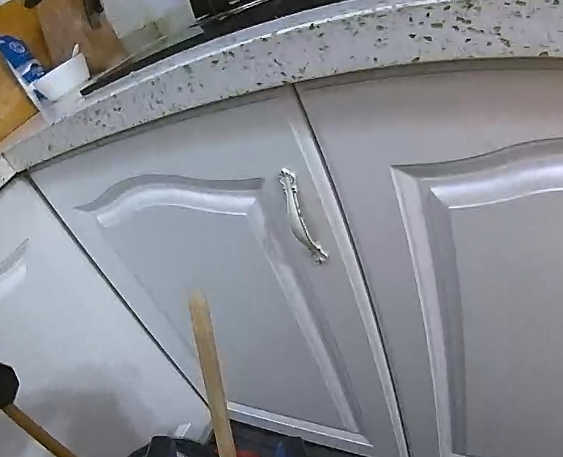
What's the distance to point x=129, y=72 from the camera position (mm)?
467 mm
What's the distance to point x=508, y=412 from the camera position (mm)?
480 mm
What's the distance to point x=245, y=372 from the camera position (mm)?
728 mm
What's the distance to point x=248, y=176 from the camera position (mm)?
431 mm
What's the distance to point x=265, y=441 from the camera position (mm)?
860 mm
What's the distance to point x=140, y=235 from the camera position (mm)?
582 mm
